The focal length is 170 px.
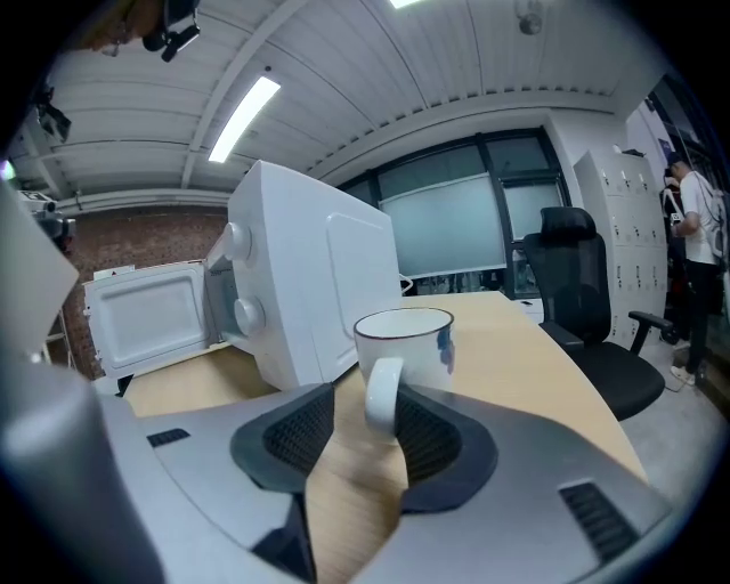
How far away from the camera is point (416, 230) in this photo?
239.4 centimetres

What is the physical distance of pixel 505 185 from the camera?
5.308ft

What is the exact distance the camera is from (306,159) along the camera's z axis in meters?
2.294

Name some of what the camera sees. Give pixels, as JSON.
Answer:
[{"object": "black office chair", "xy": [576, 285]}, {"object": "cup", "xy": [406, 339]}]

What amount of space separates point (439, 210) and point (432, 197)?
213 mm

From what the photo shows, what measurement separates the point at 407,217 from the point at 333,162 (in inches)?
58.90

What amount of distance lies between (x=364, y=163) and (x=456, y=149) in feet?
4.539

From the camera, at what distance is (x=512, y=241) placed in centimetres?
172.6

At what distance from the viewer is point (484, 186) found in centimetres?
178.2

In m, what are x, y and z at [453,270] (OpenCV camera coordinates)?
(1.268, -0.355, 2.250)

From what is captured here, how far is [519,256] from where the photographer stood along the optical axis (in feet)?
5.627

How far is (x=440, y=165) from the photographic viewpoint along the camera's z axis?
2023mm

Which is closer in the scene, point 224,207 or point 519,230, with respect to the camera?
point 519,230

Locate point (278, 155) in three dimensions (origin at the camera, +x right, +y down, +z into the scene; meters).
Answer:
(-1.271, -2.130, 2.041)

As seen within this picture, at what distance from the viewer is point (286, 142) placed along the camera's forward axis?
1816mm

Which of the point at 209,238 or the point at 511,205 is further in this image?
the point at 209,238

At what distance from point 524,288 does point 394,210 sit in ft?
7.024

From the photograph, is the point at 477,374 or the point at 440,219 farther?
the point at 440,219
